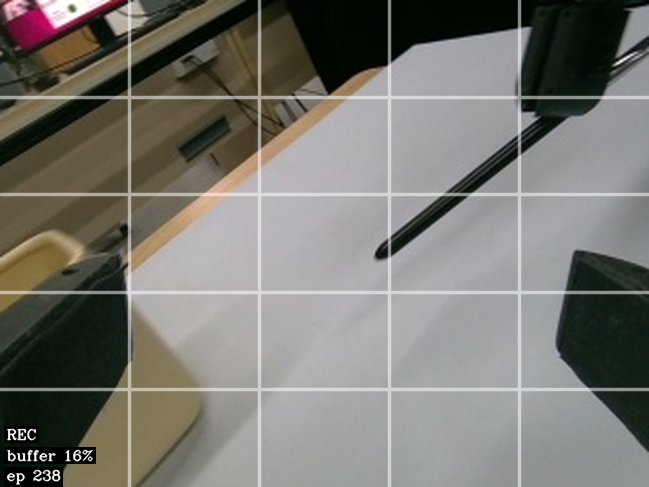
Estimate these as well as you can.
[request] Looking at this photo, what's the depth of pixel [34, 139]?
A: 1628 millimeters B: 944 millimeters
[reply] B: 944 millimeters
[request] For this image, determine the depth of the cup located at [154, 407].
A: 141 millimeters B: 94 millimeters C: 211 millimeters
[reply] C: 211 millimeters
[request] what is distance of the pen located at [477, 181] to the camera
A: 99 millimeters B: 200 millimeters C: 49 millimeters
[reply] B: 200 millimeters
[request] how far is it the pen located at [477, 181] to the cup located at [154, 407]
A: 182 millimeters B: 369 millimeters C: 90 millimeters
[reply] A: 182 millimeters
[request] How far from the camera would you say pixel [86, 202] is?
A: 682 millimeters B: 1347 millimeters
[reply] B: 1347 millimeters
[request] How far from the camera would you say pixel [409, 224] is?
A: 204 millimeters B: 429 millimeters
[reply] A: 204 millimeters
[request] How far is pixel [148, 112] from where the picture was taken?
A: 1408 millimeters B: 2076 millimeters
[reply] A: 1408 millimeters
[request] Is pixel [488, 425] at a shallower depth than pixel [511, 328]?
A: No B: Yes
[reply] B: Yes
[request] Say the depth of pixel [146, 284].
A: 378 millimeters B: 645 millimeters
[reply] A: 378 millimeters
